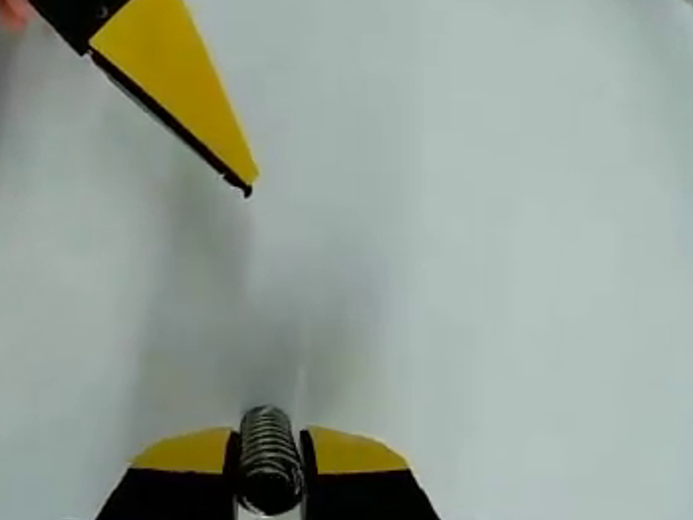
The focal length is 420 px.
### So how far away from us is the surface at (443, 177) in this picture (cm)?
15.8 centimetres.

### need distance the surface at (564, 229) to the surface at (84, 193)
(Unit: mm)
195 millimetres.

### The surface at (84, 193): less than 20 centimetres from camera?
Yes.

